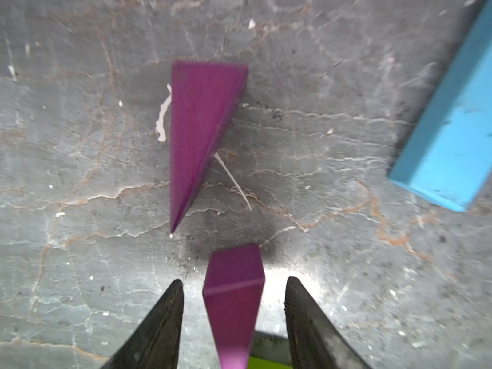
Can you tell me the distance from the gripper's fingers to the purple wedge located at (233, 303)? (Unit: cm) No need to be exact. 2 centimetres
